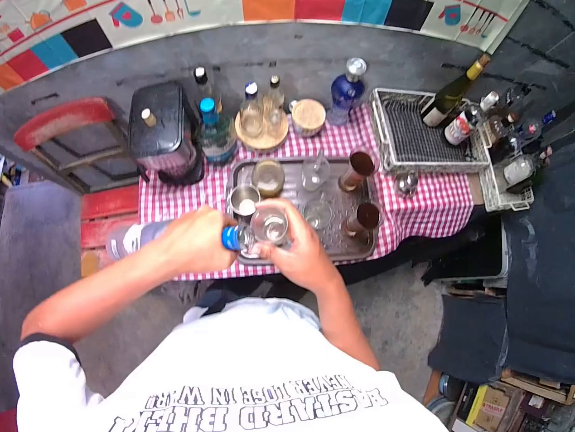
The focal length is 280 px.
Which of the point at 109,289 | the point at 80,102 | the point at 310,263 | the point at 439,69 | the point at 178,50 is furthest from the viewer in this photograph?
the point at 439,69

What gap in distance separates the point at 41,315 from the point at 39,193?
183.1 cm

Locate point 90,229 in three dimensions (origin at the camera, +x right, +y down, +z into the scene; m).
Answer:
(-0.842, 0.068, 0.989)

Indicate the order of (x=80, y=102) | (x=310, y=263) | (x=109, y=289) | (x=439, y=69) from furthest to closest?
(x=439, y=69) > (x=80, y=102) > (x=310, y=263) > (x=109, y=289)

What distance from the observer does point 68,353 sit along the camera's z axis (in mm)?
226

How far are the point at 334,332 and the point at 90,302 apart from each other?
1.110 feet

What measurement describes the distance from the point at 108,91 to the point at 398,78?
85.6 centimetres

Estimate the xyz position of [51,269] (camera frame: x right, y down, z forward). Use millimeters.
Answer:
(-1562, 391, 1353)

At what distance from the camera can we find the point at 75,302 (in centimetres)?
26.2

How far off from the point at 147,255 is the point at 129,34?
494mm

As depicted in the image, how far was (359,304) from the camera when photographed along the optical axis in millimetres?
1424

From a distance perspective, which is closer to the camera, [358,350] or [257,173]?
[358,350]

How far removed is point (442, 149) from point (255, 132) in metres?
0.629

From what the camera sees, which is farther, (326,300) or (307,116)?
(307,116)

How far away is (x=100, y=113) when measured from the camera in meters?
0.676

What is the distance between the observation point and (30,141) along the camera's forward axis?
2.036 feet

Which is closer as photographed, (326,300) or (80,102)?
(326,300)

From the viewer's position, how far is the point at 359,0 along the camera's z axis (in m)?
0.443

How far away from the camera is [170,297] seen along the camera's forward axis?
4.397ft

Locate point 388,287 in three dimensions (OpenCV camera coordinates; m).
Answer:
(0.577, 0.403, 1.471)

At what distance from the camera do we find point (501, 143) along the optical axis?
74.3 centimetres

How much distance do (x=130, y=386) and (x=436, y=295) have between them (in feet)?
5.453

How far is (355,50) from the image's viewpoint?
605 mm
